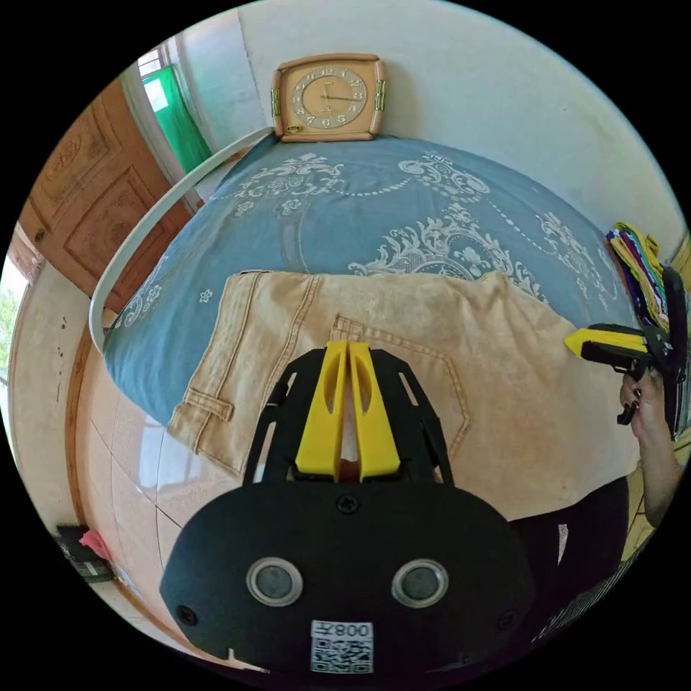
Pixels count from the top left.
- For this image, determine the depth of the bed @ [345, 209].
- The bed @ [345, 209] sits 33.6 cm from the camera.
- Estimate the distance between the camera and the spot at [466, 216].
- The spot at [466, 216] is at a depth of 32.8 cm.
- Could you estimate how far the spot at [499, 204] is from the camera?
- Along the camera's viewing axis, the spot at [499, 204] is 35.2 cm out.
- dist the spot at [260, 338] to the bed @ [345, 209]?
- Taking depth into account, the spot at [260, 338] and the bed @ [345, 209] are 30.2 cm apart.
- Does the spot at [435, 386] sit beyond the 50 cm mark from the camera? Reply YES or NO.
- NO.
- From the camera, how far is the spot at [437, 507]?
- Seen from the camera, the spot at [437, 507] lies at a depth of 4.5 cm.
